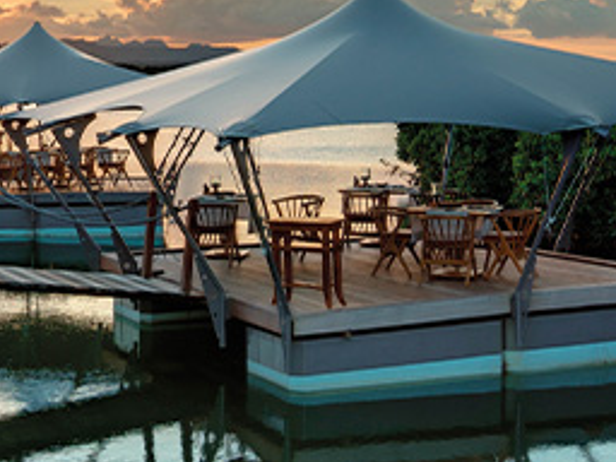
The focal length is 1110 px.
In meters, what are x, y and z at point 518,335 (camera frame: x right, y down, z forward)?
(2.24, 1.12, 12.73)

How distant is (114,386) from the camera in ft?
40.6

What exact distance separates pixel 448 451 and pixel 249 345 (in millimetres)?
2707

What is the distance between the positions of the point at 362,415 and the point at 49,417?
3126 millimetres

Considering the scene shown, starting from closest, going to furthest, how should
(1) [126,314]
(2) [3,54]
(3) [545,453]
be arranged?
(3) [545,453], (1) [126,314], (2) [3,54]

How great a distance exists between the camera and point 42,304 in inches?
663

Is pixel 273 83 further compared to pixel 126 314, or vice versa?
pixel 126 314

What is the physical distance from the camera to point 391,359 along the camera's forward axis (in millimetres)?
12112

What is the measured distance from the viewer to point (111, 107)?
13.8 m

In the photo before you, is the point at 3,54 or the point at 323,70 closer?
the point at 323,70

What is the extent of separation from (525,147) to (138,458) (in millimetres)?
12581

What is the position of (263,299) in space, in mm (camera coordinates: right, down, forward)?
(-508, 743, 12258)

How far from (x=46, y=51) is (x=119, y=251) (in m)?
8.64

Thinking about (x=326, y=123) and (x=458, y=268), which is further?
(x=458, y=268)

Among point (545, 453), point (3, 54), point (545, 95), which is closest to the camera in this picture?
point (545, 453)

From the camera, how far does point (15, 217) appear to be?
2304cm

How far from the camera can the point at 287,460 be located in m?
10.1

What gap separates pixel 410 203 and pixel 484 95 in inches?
200

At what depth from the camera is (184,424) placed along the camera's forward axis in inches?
436

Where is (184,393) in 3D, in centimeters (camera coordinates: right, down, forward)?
(-136, 176, 1213)

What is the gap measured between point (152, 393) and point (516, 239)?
4.79 meters

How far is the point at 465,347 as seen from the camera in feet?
41.3

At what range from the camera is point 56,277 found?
12.2 meters
